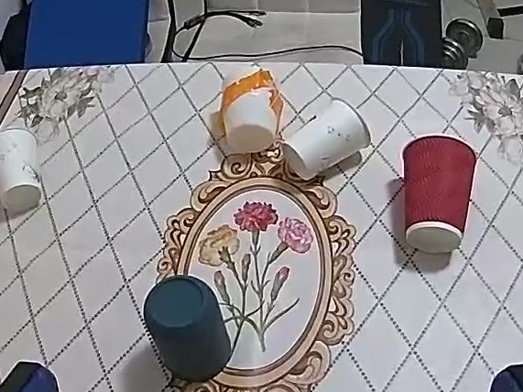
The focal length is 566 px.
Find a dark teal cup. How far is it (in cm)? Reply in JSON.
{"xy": [187, 328], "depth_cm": 45.6}
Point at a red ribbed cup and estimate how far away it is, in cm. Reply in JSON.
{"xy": [437, 193], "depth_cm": 57.3}
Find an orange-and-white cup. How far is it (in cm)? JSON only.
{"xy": [251, 113], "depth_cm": 66.1}
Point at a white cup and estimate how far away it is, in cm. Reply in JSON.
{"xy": [327, 138], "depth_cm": 63.9}
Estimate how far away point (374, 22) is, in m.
1.779
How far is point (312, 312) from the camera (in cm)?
57.1
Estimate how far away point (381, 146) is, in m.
0.702
